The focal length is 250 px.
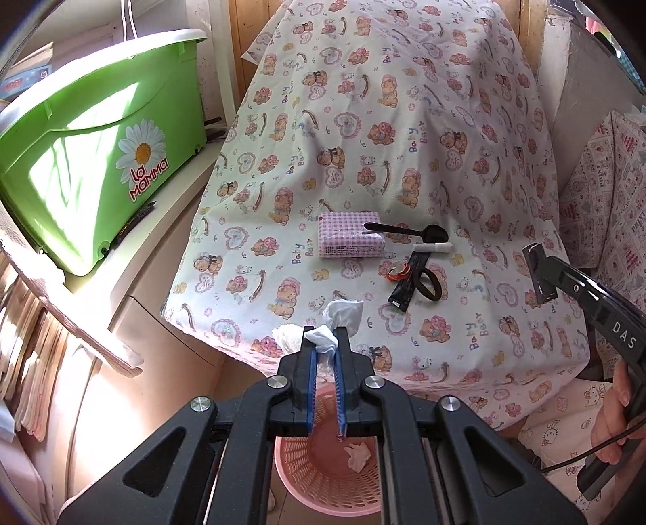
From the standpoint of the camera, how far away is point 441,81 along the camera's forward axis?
0.24 m

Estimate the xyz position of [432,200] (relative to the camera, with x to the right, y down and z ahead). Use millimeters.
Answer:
(136, -85, 276)

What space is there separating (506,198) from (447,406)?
339 millimetres

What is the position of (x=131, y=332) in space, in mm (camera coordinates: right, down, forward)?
(-274, 91, 271)

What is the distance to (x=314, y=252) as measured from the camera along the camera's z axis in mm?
290

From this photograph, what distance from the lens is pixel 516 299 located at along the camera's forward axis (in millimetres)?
239

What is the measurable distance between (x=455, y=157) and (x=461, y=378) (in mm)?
260

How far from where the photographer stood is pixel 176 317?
23.5cm

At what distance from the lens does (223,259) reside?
0.28m

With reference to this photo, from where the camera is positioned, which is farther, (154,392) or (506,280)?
(154,392)

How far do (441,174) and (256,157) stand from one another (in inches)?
10.17

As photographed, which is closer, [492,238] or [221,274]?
[221,274]

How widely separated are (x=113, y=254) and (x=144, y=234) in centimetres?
6.1

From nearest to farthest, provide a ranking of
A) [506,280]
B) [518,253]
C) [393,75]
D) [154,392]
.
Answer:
[393,75] < [506,280] < [518,253] < [154,392]

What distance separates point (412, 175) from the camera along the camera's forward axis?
0.27 m

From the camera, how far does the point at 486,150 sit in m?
0.24

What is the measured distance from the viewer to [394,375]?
0.21m

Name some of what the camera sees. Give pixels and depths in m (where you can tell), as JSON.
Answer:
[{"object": "red scrap", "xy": [398, 269], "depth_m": 0.252}, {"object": "pink perforated basket", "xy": [319, 481], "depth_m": 0.371}, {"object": "white tube", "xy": [434, 247], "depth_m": 0.277}, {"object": "patterned cloth", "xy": [606, 194]}, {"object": "pink checked packet", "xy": [349, 240], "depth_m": 0.262}, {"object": "crumpled white tissue", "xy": [337, 323], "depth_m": 0.126}]
